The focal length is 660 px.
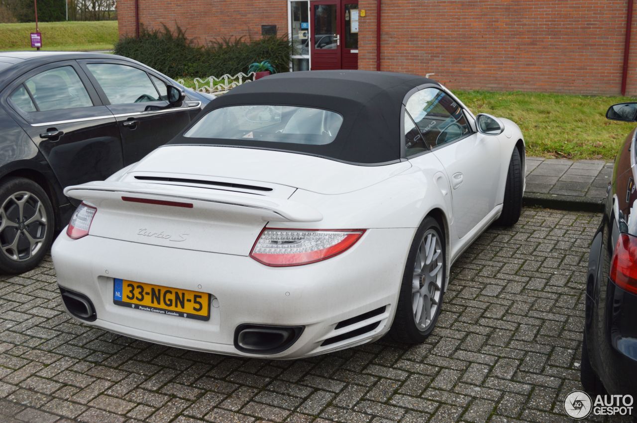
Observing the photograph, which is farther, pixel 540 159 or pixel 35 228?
pixel 540 159

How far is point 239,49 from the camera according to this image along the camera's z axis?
19.7 meters

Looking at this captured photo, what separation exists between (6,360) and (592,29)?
45.4 ft

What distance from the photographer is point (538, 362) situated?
3516 millimetres

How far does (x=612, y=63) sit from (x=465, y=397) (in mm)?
12936

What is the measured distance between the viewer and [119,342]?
12.7 ft

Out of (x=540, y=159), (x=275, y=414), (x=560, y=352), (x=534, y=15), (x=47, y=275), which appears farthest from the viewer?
(x=534, y=15)

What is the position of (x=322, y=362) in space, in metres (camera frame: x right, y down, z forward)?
(0.02, 0.82, 3.60)

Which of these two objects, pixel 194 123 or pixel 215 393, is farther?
pixel 194 123

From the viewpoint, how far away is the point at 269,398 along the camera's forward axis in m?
3.23

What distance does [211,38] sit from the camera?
67.5 ft

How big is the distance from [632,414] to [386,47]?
1487 cm

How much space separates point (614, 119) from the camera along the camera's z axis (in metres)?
4.38

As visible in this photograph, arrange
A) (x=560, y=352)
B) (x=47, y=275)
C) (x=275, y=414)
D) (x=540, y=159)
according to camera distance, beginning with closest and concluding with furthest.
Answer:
(x=275, y=414)
(x=560, y=352)
(x=47, y=275)
(x=540, y=159)

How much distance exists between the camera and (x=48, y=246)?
5250mm

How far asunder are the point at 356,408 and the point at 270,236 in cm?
91

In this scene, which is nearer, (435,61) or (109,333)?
(109,333)

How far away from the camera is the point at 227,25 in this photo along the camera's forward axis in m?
20.2

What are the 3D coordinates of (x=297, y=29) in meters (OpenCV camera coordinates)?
(-0.61, -5.40, 19.52)

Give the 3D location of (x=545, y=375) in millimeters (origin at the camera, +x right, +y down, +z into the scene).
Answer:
(1161, 839, 3375)

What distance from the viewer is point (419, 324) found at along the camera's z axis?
3.67 m

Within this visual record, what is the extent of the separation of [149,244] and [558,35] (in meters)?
13.5

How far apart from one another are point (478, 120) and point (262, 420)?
10.0ft
